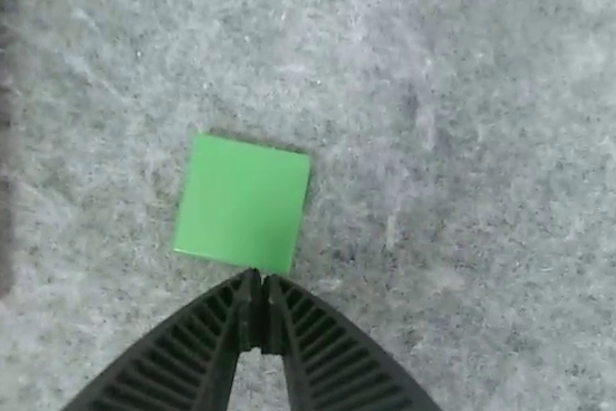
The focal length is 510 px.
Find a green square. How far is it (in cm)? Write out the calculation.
Pixel: (243, 204)
Edge pixels: (182, 192), (301, 217)
Size in the image = sqrt((301 - 182)^2 + (217 - 192)^2) = 122 px
True size ≈ 3.6 cm
Depth = focal length * true size / size in the image = 510 * 3.6 / 122 = 15.0 cm
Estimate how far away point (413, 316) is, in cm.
15.9
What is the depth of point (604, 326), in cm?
16.8
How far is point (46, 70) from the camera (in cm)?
14.7
